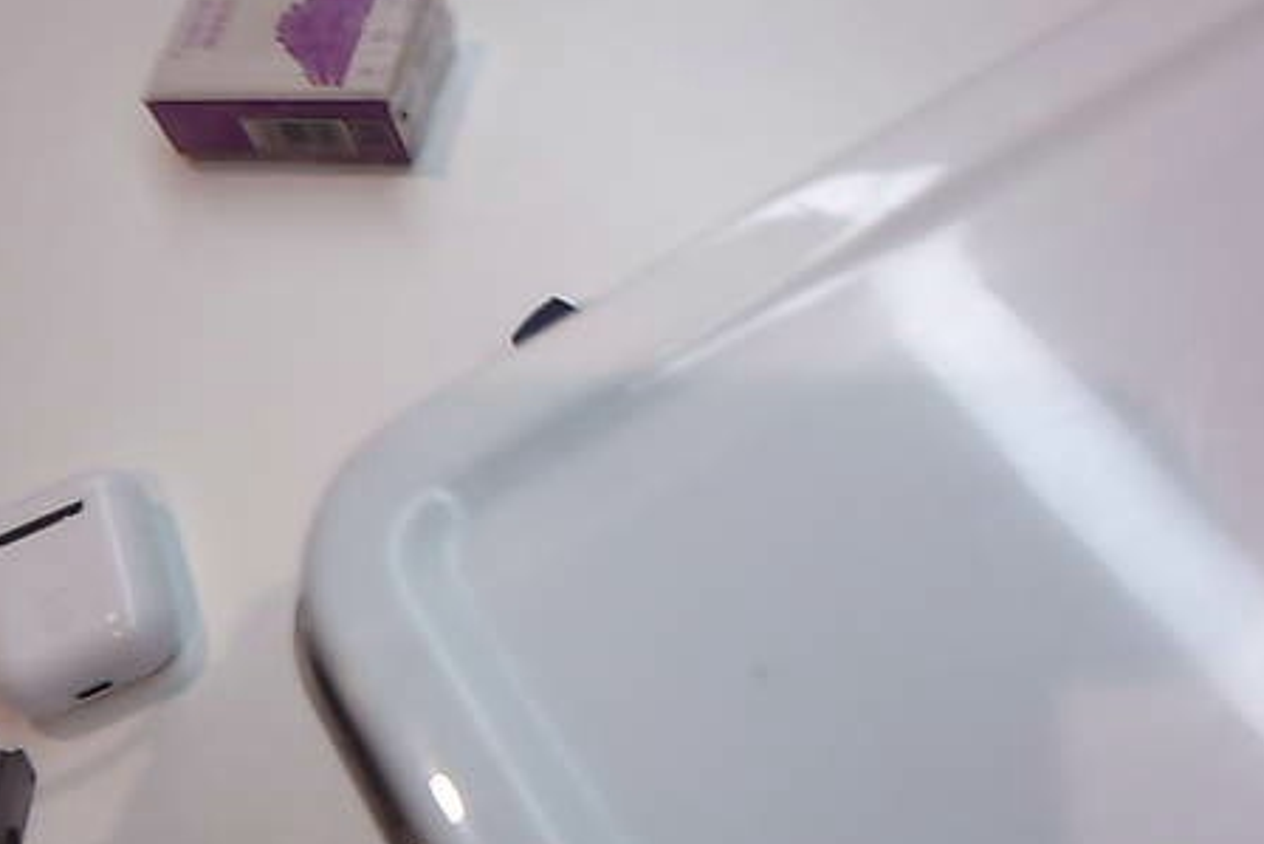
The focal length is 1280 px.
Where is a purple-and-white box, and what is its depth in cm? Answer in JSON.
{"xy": [297, 60], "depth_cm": 35.3}
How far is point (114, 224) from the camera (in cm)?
37.5
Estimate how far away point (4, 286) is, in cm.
37.0
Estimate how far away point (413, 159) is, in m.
0.362
